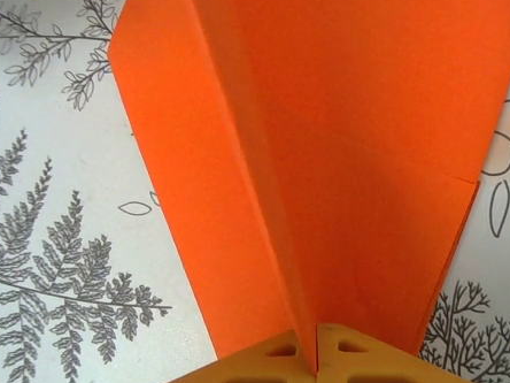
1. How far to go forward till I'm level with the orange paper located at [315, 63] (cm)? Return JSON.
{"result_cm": 3.3}
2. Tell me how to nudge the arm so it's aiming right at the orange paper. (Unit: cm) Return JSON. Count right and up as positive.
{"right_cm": 0.0, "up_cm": 5.2}
